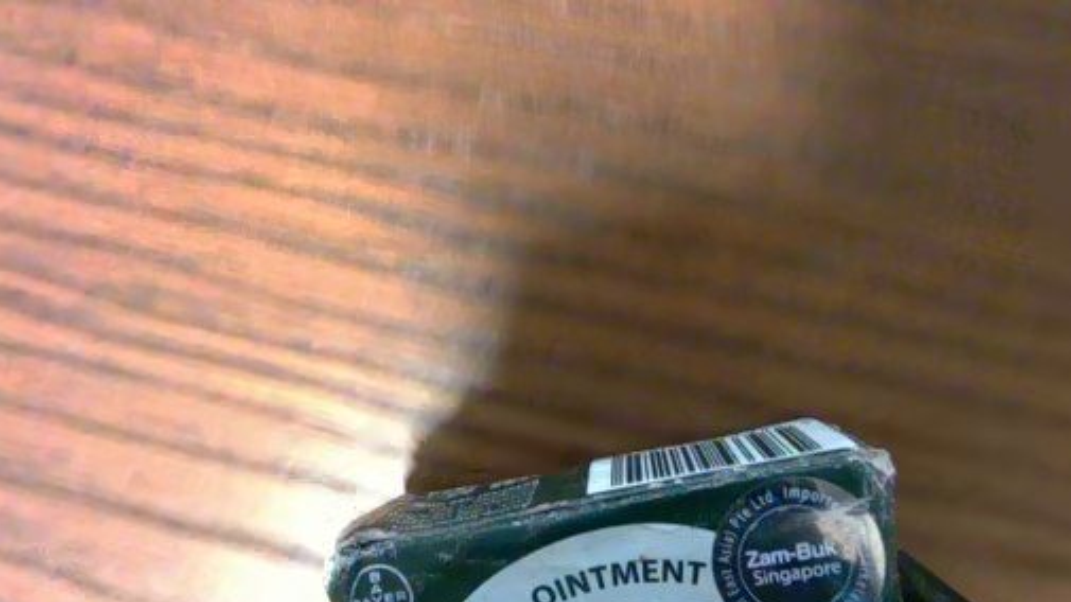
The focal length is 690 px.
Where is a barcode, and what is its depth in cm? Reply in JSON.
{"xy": [720, 458], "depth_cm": 7.6}
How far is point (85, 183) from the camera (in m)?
0.096
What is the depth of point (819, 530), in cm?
6.8
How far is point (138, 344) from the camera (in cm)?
9.9
